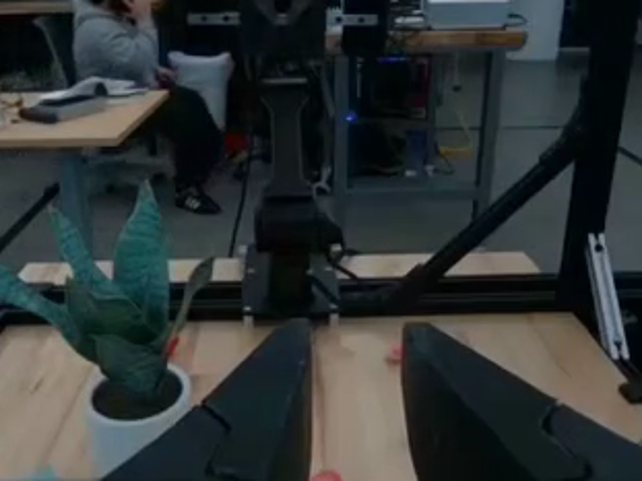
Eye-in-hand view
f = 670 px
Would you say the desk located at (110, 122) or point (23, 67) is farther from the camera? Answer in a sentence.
Ranking the desk located at (110, 122) and point (23, 67) by depth, the farther comes out as point (23, 67).
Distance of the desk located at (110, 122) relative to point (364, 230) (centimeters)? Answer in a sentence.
Taking depth into account, point (364, 230) and the desk located at (110, 122) are 135.8 centimeters apart.
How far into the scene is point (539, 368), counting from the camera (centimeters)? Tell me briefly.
Point (539, 368) has a depth from the camera of 75.0 centimeters.
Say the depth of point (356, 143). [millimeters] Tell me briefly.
Point (356, 143) sits 3330 millimeters from the camera.
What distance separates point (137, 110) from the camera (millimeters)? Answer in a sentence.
From where the picture was taken, point (137, 110) is about 2246 millimeters away.
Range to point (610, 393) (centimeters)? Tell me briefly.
Point (610, 393) lies at roughly 71.0 centimeters from the camera.
